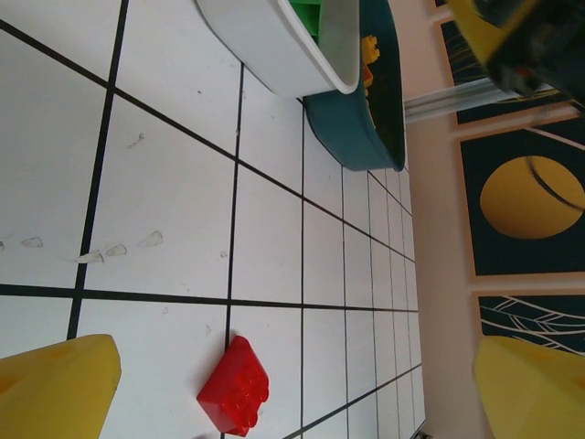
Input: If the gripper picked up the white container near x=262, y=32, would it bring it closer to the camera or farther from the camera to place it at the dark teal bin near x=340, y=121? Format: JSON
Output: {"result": "farther"}
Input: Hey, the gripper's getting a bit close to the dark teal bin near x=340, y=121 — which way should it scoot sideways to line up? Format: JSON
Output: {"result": "right"}
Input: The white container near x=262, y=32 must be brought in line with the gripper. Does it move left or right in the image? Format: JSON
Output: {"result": "right"}
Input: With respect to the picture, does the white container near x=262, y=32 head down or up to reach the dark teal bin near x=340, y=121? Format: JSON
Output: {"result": "down"}
